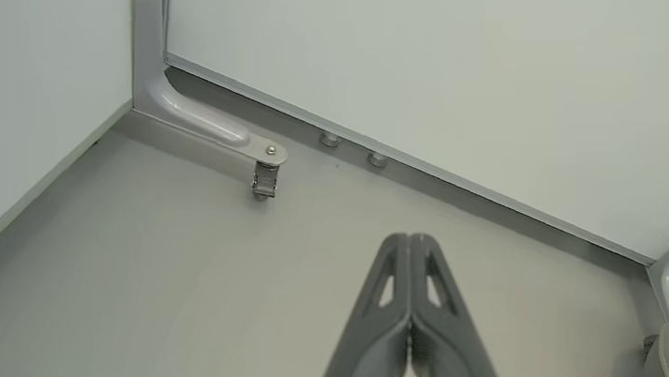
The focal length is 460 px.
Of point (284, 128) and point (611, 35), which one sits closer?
point (611, 35)

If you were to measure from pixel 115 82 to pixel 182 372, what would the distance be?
377 mm

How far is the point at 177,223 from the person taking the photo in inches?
26.55

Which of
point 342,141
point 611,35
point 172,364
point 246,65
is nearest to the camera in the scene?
point 172,364

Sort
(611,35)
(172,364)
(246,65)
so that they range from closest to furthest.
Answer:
(172,364) < (611,35) < (246,65)

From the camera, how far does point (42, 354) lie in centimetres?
49.6

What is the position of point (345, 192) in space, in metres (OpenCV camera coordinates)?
(0.021, 0.008, 0.825)

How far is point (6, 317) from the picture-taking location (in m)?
0.52

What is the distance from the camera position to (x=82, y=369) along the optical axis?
0.49m

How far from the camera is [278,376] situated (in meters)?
0.54

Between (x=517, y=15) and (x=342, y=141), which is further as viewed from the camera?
(x=342, y=141)

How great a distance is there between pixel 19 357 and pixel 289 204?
0.41m

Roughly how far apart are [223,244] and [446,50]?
1.412 feet

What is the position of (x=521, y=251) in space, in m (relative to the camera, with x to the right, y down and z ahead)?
(0.365, 0.120, 0.847)

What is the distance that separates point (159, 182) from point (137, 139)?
0.328 ft

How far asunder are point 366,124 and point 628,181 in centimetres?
46.1

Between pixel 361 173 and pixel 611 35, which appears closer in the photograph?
pixel 611 35

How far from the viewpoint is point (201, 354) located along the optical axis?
1.767 feet

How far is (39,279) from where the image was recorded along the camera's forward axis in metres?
0.56

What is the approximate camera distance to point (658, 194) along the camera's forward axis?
72.8 cm

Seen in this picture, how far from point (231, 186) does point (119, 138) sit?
18.5 centimetres

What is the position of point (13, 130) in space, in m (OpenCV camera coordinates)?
(-0.302, -0.053, 0.476)

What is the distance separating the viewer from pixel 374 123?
0.80 m
